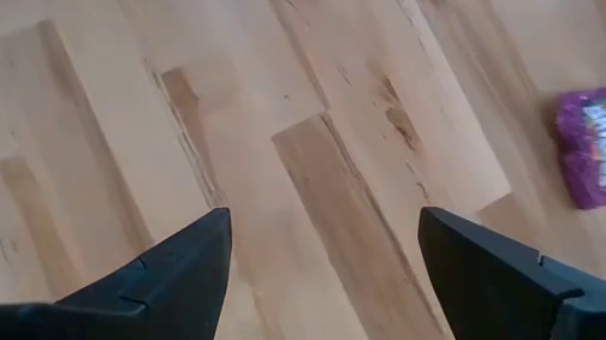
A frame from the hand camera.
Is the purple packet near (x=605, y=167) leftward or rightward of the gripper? Right
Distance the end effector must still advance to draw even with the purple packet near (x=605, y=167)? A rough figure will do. 6 inches
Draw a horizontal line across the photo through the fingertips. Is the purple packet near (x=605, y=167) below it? No
